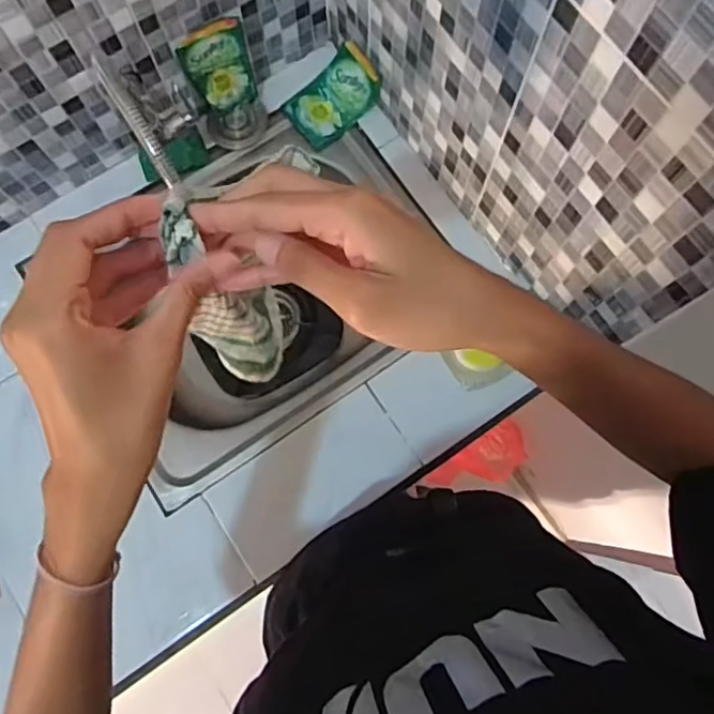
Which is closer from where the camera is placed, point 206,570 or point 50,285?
point 50,285

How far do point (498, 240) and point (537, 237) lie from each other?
96 millimetres

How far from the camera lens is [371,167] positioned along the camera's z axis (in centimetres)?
85.7

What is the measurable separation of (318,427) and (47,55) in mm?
519

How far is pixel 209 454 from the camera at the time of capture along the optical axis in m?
0.788

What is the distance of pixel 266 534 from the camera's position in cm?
75.2

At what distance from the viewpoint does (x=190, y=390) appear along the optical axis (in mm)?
900

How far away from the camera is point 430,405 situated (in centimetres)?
76.4

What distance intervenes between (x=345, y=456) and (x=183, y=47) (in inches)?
21.45

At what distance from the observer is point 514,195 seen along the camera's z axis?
2.294ft

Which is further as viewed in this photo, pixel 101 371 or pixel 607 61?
pixel 607 61

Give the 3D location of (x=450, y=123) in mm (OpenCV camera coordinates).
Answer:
(112, -280, 731)

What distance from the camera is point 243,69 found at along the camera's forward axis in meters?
0.827

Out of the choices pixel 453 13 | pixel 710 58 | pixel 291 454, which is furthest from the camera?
pixel 291 454

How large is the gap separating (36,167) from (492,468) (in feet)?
3.071

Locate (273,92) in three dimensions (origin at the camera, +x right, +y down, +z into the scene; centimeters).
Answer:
(-12.0, -38.1, 87.9)

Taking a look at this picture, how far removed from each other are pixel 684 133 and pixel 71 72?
62.9 cm

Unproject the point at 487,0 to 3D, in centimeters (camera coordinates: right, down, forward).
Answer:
(11.6, -31.6, 54.1)

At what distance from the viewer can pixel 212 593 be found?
743 mm

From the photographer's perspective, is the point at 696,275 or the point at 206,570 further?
the point at 206,570

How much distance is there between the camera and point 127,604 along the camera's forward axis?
0.725 meters

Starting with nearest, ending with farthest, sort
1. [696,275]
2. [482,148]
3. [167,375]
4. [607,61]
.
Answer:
[167,375], [607,61], [696,275], [482,148]

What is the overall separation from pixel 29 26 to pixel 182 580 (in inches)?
24.79
